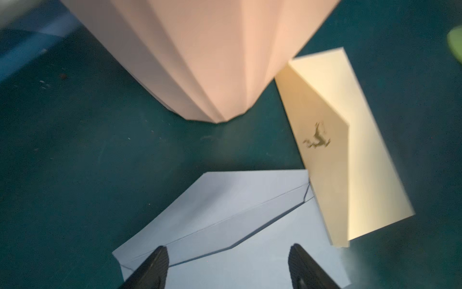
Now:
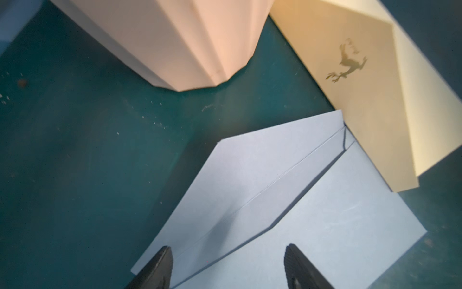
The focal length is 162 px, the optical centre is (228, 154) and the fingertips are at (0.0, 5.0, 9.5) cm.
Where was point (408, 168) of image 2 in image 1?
[344, 231]
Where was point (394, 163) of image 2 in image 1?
[337, 223]
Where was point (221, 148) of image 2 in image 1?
[205, 178]
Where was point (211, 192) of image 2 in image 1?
[190, 208]
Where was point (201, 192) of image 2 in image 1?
[182, 206]
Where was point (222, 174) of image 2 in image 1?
[202, 197]
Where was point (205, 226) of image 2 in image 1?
[180, 232]
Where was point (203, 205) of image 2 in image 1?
[182, 216]
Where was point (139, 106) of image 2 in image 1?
[152, 121]
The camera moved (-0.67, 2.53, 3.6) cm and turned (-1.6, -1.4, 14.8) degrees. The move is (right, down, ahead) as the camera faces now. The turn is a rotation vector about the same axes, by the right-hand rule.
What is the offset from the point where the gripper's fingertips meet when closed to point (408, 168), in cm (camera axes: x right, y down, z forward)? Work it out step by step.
Match in image 1: (344, 231)
Lens distortion: small
Corrected for the turn = (344, 231) rotated by (1.6, 1.4, -14.8) degrees = (364, 194)
Disparity in x = 364 - 408 = -44 px
Pixels from centre = 364 - 228 = 136 px
Depth = (focal length * move right - pixels from centre * move ahead) / disparity = (162 * (-0.67) - 136 * 3.6) / (-44) = (-108.54 - 489.6) / (-44) = -598.14 / (-44) = 13.6 cm
Right of the camera ~ 15.2 cm
Down from the camera ~ 1.0 cm
Offset = (right, down, depth) - fingertips = (15.2, 1.0, 13.6) - (0.0, 5.0, 9.5) = (15.2, -4.0, 4.1) cm
Would the fingertips close on that exact spot? no
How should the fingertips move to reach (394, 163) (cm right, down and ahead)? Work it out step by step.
Match in image 1: (337, 223)
Lens distortion: small
Corrected for the turn = (337, 223) rotated by (1.6, 1.4, -14.8) degrees = (355, 188)
Disparity in x = 355 - 394 = -39 px
Pixels from centre = 355 - 228 = 127 px
Depth = (focal length * move right - pixels from centre * move ahead) / disparity = (162 * (-0.67) - 127 * 3.6) / (-39) = (-108.54 - 457.2) / (-39) = -565.74 / (-39) = 14.5 cm
Right of the camera = (x - centre x) * depth / focal length = (394 - 228) * 14.5 / 162 = 14.9 cm
Down from the camera = (y - centre y) * depth / focal length = (163 - 154) * 14.5 / 162 = 0.8 cm
Offset = (right, down, depth) - fingertips = (14.9, 0.8, 14.5) - (0.0, 5.0, 9.5) = (14.9, -4.2, 5.0) cm
Would the fingertips close on that exact spot? no
